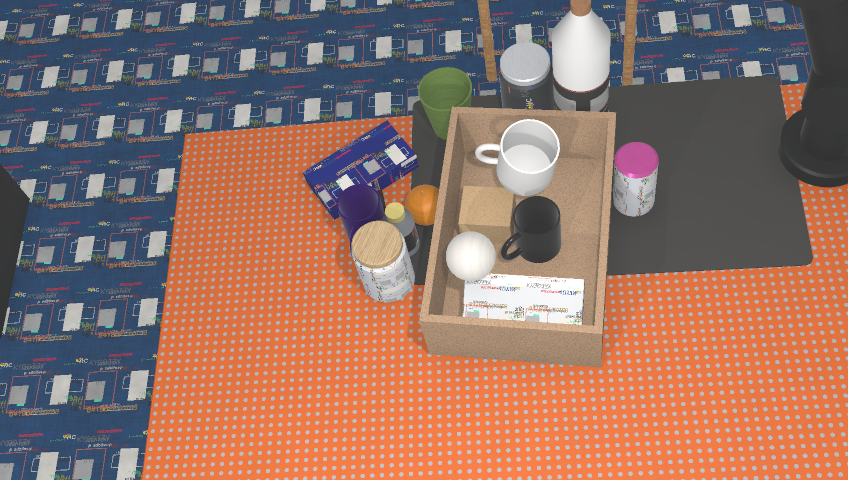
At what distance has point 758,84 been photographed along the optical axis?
1828 mm

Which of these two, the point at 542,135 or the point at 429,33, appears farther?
the point at 429,33

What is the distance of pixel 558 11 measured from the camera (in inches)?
125.15

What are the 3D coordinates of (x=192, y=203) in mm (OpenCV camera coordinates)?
(-397, -63, 1858)

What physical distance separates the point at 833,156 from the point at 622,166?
1.120 feet

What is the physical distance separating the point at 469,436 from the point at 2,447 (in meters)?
1.606

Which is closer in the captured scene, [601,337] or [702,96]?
[601,337]

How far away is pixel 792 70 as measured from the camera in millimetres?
2970

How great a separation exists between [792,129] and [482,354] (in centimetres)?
62.0

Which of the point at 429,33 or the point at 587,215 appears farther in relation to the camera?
the point at 429,33

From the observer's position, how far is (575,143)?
1.761 metres

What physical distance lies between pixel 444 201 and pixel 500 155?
0.110 metres

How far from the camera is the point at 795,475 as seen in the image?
1501mm

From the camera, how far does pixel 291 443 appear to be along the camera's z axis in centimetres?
162.0

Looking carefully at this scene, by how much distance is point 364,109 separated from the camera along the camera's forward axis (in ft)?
10.146

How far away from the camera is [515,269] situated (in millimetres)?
1711

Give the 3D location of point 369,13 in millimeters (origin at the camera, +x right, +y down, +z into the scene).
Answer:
(-164, -683, 3269)

